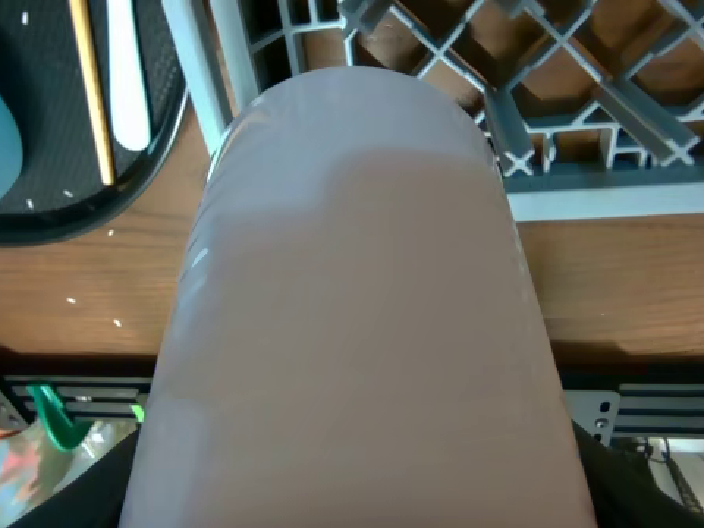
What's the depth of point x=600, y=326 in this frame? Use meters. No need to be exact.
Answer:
0.32 m
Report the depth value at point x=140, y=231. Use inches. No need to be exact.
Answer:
13 in
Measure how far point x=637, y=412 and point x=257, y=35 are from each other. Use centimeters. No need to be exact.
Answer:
34 cm
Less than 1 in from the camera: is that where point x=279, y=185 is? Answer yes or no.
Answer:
No
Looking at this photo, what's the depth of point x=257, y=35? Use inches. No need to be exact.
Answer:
8 in
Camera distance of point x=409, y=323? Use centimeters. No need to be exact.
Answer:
6 cm
